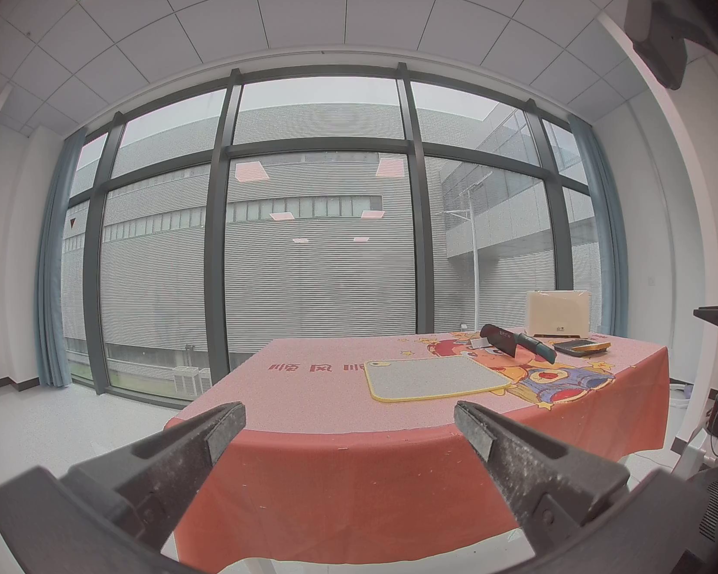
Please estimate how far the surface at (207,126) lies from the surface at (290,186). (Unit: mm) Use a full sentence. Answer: A straight line from the surface at (207,126) to the surface at (290,186) would be 984 mm long.
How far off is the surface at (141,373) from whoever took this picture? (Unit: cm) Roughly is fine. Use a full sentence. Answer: From the lens, the surface at (141,373) is about 137 cm away.
